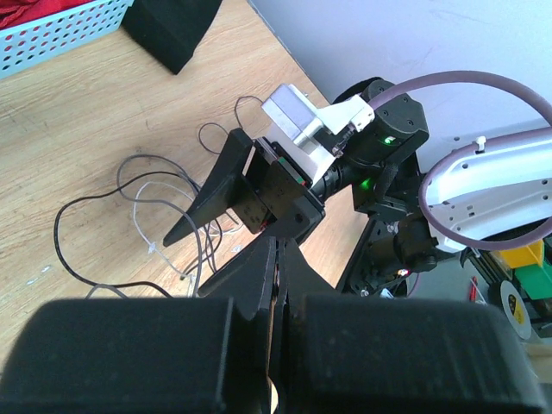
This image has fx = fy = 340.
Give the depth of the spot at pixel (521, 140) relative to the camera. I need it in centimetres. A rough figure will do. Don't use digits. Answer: thirty-one centimetres
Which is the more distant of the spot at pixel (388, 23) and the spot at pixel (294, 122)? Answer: the spot at pixel (388, 23)
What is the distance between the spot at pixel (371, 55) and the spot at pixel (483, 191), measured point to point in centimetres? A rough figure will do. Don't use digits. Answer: forty-nine centimetres
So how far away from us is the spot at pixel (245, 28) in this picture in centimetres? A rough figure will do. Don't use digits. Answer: sixty-seven centimetres
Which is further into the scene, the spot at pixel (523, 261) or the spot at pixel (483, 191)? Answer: the spot at pixel (523, 261)
